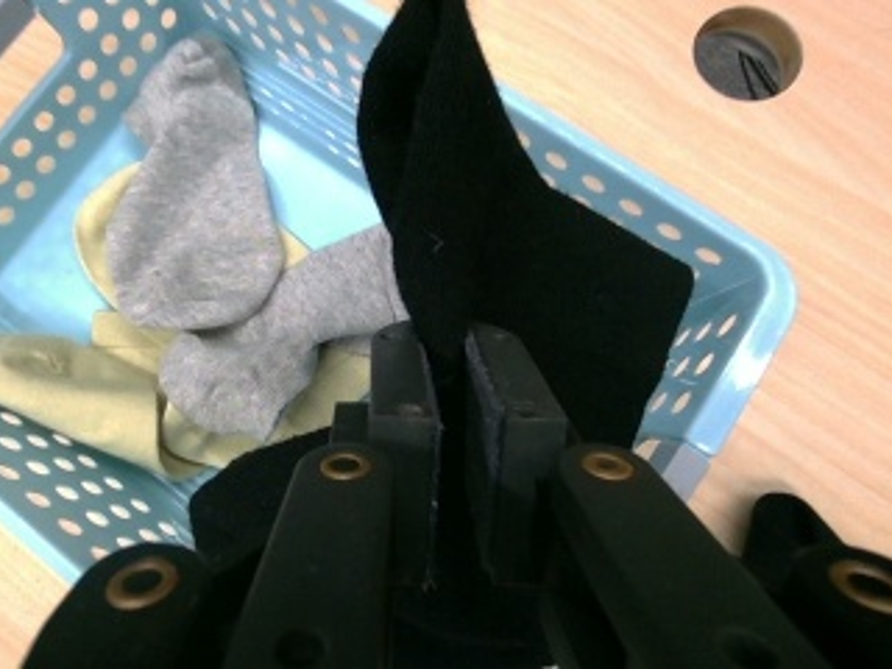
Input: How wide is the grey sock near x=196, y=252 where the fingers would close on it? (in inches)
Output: 2.5 inches
